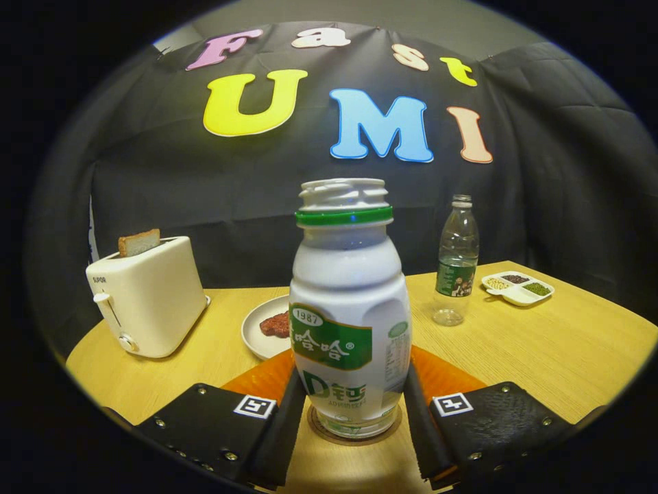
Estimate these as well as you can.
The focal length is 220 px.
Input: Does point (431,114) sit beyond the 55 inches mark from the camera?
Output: no
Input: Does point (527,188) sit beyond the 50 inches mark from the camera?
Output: no
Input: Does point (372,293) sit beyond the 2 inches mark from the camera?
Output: yes
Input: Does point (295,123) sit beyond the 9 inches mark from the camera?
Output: yes
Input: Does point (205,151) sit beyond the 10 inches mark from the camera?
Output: yes
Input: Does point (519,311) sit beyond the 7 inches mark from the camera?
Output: yes
